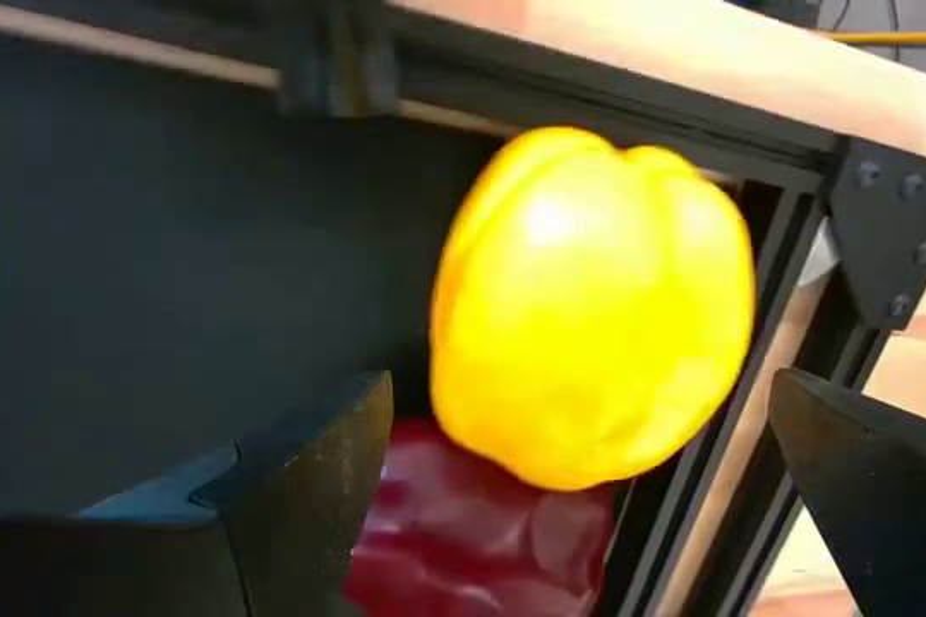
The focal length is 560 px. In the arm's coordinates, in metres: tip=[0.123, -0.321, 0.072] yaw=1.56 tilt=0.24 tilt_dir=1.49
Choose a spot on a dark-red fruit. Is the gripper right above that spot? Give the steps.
Dark-red fruit: at (477, 513)
Going straight down, the gripper lands at: (549, 328)
Gap right in the picture ≈ -0.019 m
Gap up in the picture ≈ -0.058 m
Picture right, in the arm's axes = (cos(yaw), sin(yaw)) = (cos(1.56), sin(1.56)) = (0.011, 1.000)
Picture up, in the arm's axes = (-sin(yaw), cos(yaw)) = (-1.000, 0.011)
Move = gap right × picture right + gap up × picture up = -0.019 × (0.011, 1.000) + (-0.058) × (-1.000, 0.011) = (0.058, -0.020) m
Goal = tip + move = (0.123, -0.321) + (0.058, -0.020) = (0.181, -0.341) m
Length of the move = √(0.058² + (-0.020)²) = 0.061 m
Lined up (within 0.02 m)? 0.061 ≥ 0.02, so no
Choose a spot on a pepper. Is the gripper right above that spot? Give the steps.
Pepper: at (587, 309)
Going straight down, the gripper lands at: (549, 328)
Gap right in the picture ≈ 0.011 m
Gap up in the picture ≈ 0.004 m
Picture right, in the arm's axes = (cos(yaw), sin(yaw)) = (cos(1.56), sin(1.56)) = (0.011, 1.000)
Picture up, in the arm's axes = (-sin(yaw), cos(yaw)) = (-1.000, 0.011)
Move = gap right × picture right + gap up × picture up = 0.011 × (0.011, 1.000) + 0.004 × (-1.000, 0.011) = (-0.004, 0.011) m
Goal = tip + move = (0.123, -0.321) + (-0.004, 0.011) = (0.119, -0.310) m
Length of the move = √((-0.004)² + 0.011²) = 0.012 m
Lined up (within 0.02 m)? 0.012 < 0.02, so yes
